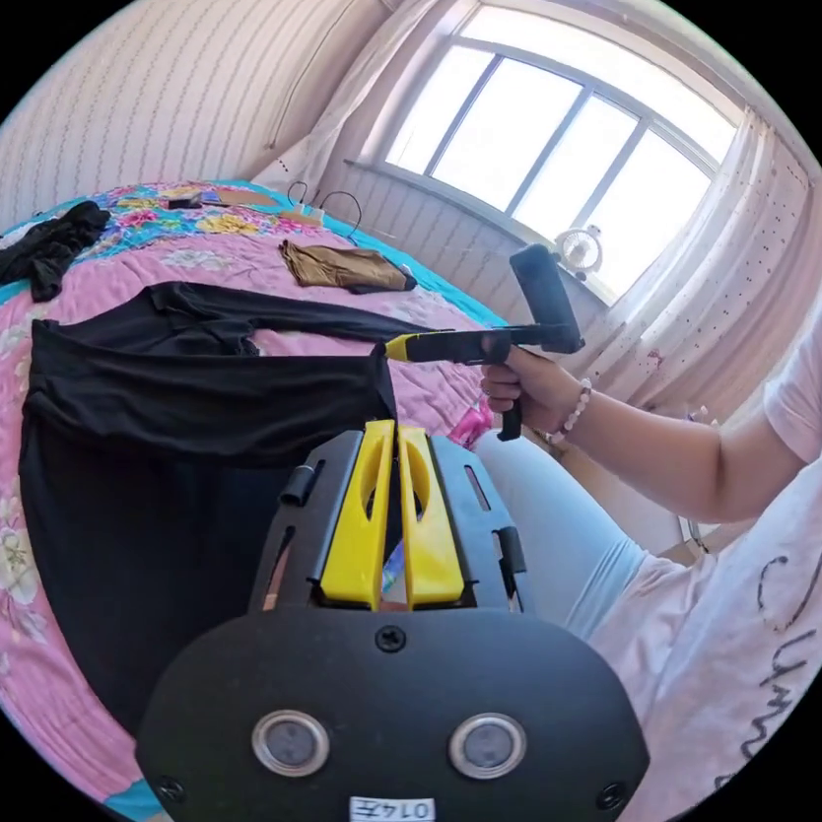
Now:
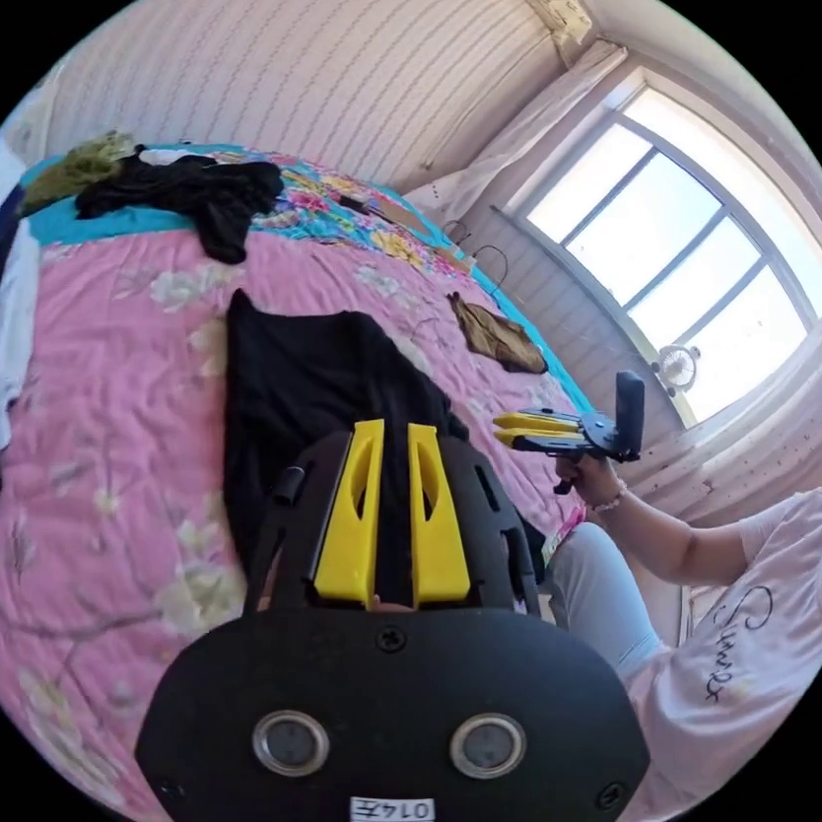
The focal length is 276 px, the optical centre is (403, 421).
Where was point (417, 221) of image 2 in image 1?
[264, 197]
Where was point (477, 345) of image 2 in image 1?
[309, 279]
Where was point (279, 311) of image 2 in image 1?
[81, 319]
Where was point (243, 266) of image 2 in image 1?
[58, 297]
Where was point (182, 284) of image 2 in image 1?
[14, 333]
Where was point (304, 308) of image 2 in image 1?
[102, 307]
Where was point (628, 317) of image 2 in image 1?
[512, 220]
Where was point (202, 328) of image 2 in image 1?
[23, 359]
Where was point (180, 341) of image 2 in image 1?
[10, 375]
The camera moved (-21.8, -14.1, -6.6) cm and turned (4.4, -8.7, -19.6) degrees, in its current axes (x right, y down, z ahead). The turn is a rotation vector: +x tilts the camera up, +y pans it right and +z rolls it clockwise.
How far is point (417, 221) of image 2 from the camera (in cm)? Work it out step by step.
Match in image 1: (264, 197)
Lens distortion: too large to triangulate
Depth by eye ~ 129.1 cm
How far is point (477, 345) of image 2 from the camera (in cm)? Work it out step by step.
Match in image 1: (309, 279)
Lens distortion: too large to triangulate
Depth by eye ~ 71.2 cm
